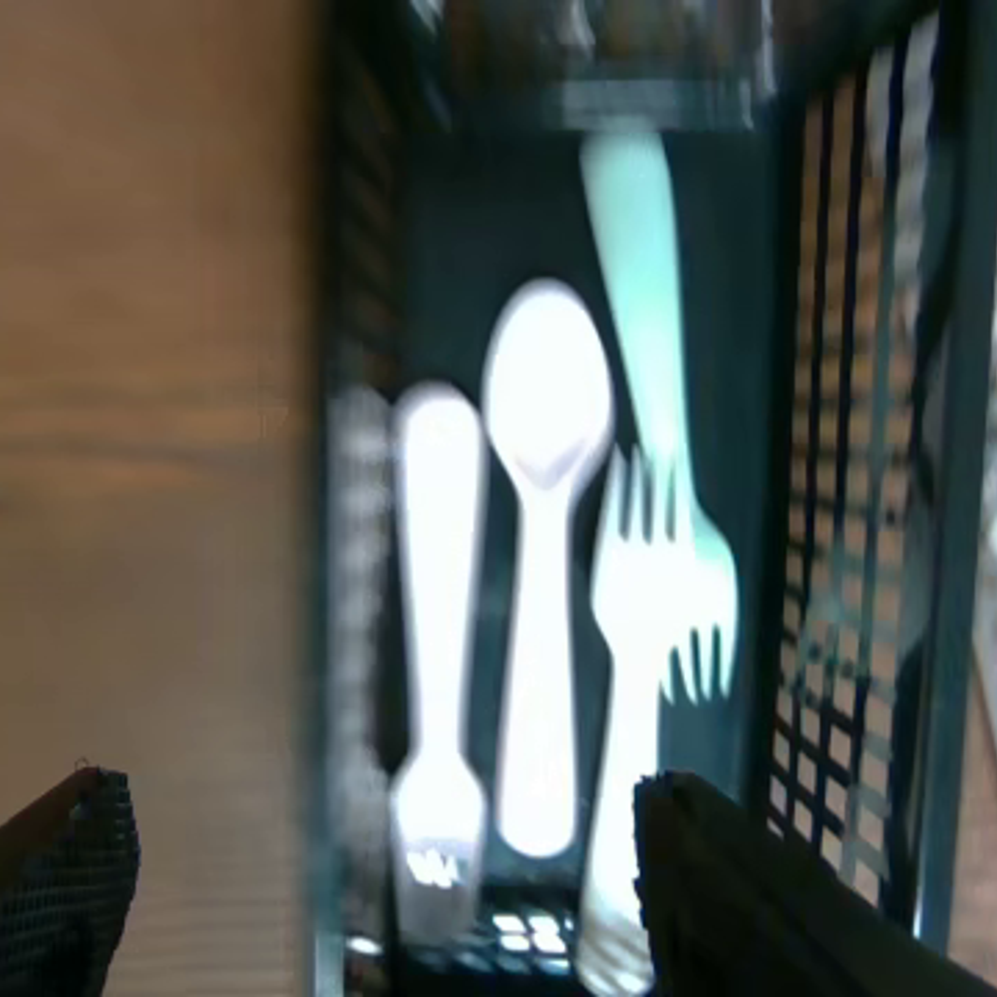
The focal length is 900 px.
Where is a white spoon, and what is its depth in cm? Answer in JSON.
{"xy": [549, 402], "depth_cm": 25.8}
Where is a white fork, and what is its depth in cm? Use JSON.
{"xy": [643, 566], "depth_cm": 26.0}
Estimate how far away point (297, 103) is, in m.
0.259
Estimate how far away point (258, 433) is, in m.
0.269
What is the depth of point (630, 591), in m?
0.261
